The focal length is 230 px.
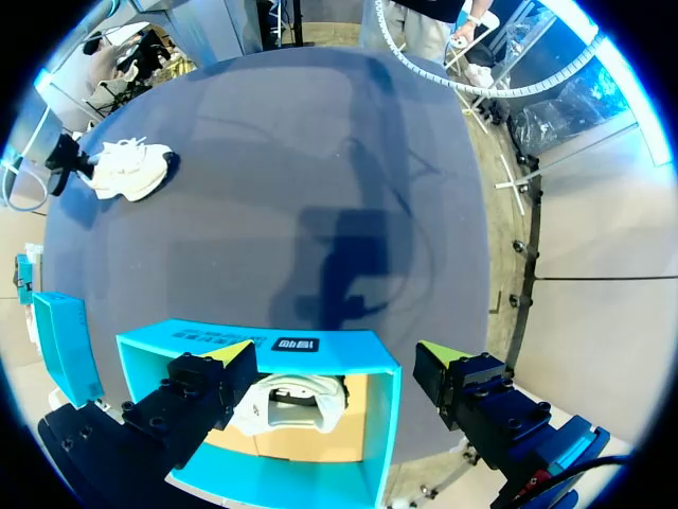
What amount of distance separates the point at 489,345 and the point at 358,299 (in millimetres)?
1356

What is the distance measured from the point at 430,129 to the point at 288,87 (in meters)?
0.304

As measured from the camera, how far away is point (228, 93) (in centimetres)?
35.2

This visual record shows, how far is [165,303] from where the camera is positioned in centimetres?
32.2

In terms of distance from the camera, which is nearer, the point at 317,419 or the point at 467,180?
the point at 317,419

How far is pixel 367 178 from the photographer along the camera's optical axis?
35.2 centimetres

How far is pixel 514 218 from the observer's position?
1.201 meters

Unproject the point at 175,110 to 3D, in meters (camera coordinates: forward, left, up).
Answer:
(0.345, 0.395, 0.361)

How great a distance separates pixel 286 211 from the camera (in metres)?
0.342

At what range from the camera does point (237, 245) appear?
336mm

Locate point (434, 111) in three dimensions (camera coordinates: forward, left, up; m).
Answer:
(0.369, -0.207, 0.314)

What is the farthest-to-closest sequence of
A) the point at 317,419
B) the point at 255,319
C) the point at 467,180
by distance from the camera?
the point at 467,180 → the point at 255,319 → the point at 317,419

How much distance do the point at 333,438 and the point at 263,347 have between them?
25.1 cm

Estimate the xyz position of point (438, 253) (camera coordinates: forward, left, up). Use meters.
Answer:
(0.350, -0.168, 0.009)

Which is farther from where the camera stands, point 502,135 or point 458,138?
point 502,135

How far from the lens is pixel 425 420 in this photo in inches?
13.03

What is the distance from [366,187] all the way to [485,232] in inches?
9.64

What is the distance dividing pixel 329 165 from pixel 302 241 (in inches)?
5.28

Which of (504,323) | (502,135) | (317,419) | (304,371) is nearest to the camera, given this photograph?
(304,371)

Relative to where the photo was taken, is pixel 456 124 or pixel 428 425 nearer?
pixel 428 425

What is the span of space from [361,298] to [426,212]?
7.07 inches

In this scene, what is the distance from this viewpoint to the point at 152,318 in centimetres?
31.8

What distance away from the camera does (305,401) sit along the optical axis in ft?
0.910
